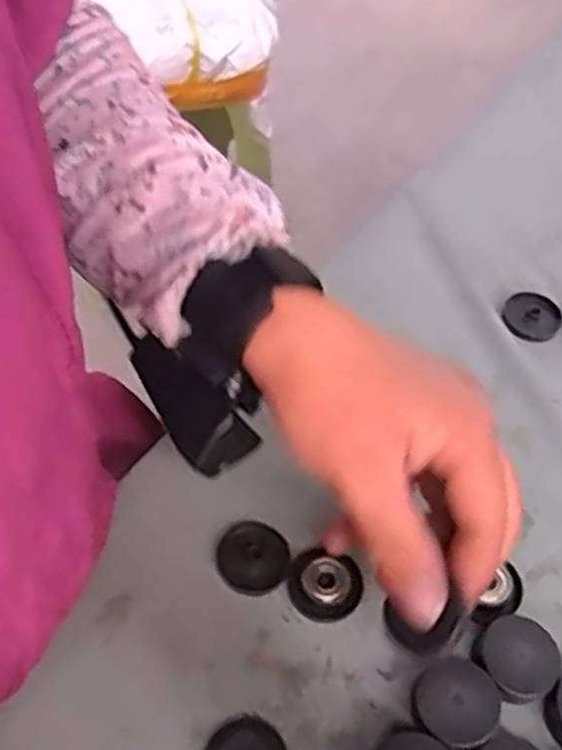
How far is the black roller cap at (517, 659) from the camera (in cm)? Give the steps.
Opposite edges: (490, 623), (545, 696)
Physical size: about 3.9 cm
Apparent size = sqrt((545 - 490)^2 + (696 - 623)^2) = 91 px
Focal length: about 790 px
Depth = focal length * physical size / apparent size = 790 * 3.9 / 91 = 33.9 cm
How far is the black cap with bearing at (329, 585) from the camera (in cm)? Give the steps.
Opposite edges: (286, 585), (364, 585)
Physical size: about 3.4 cm
Apparent size = 364 - 286 = 78 px
Depth = focal length * physical size / apparent size = 790 * 3.4 / 78 = 34.4 cm
